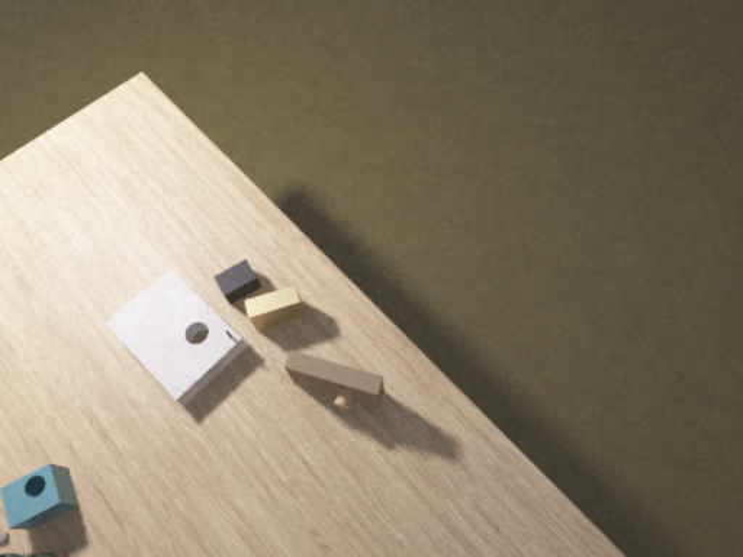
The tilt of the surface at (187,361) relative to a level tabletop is 0°.
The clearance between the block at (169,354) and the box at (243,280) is 3 centimetres.
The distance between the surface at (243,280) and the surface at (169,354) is 18 centimetres.
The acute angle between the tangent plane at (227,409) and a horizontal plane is 0°.
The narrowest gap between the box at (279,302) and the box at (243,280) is 4 centimetres.
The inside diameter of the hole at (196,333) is 4 centimetres.
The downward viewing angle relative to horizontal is 65°.
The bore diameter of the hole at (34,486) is 3 centimetres.
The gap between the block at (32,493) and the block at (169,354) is 20 centimetres.
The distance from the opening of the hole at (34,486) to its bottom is 4 centimetres.
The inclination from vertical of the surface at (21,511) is 89°.
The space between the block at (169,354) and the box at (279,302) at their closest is 3 centimetres.
